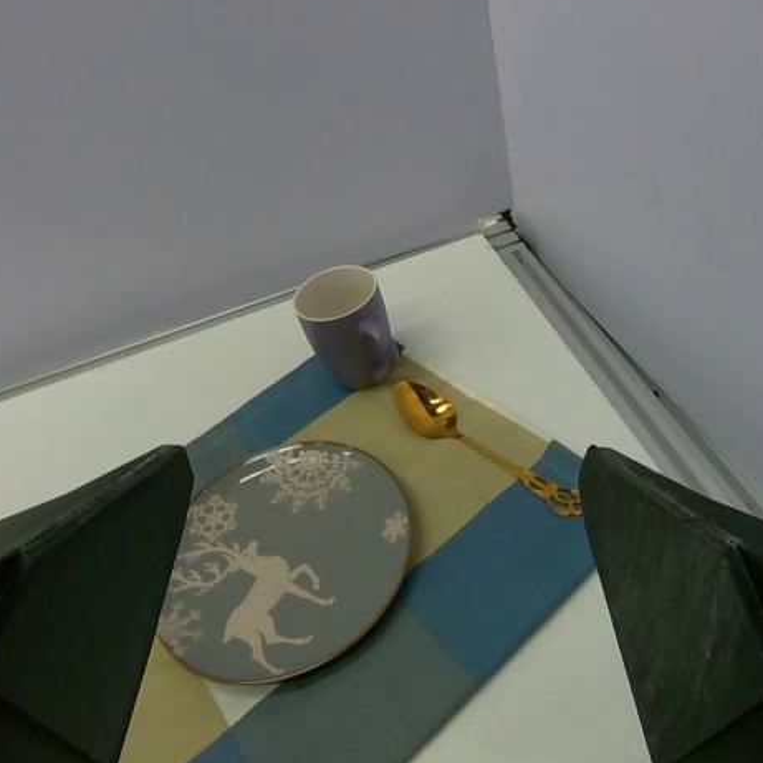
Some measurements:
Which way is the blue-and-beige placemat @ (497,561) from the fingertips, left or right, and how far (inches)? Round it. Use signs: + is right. 3
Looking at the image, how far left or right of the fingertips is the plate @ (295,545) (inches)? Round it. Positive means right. -3
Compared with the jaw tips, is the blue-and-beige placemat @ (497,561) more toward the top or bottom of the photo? bottom
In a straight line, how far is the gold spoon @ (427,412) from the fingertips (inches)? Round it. 17
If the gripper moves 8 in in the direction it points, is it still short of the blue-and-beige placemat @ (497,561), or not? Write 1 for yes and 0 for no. 0
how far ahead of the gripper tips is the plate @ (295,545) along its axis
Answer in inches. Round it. 6
